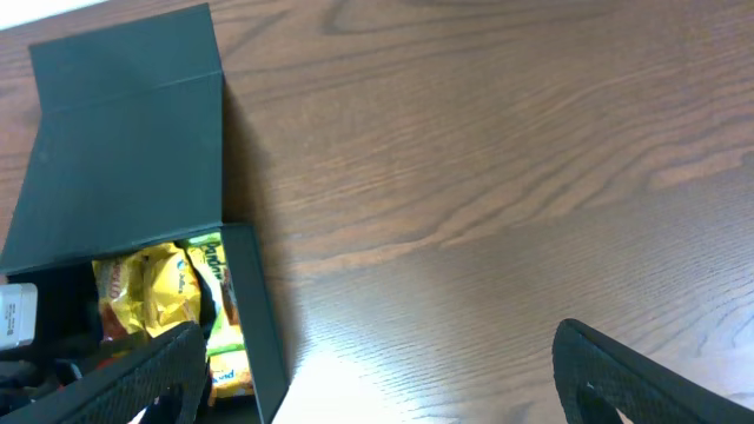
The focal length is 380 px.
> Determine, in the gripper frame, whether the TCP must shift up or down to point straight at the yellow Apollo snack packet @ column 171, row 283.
Down
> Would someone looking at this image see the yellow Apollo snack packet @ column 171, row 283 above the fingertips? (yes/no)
Yes
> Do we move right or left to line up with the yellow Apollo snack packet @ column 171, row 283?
Left
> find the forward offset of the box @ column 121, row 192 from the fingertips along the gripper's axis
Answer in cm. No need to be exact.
25 cm
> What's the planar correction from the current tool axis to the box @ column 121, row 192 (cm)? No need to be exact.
23 cm to the left / 6 cm down
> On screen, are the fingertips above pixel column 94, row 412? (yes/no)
Yes
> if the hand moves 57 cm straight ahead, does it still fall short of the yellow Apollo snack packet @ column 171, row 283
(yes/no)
No
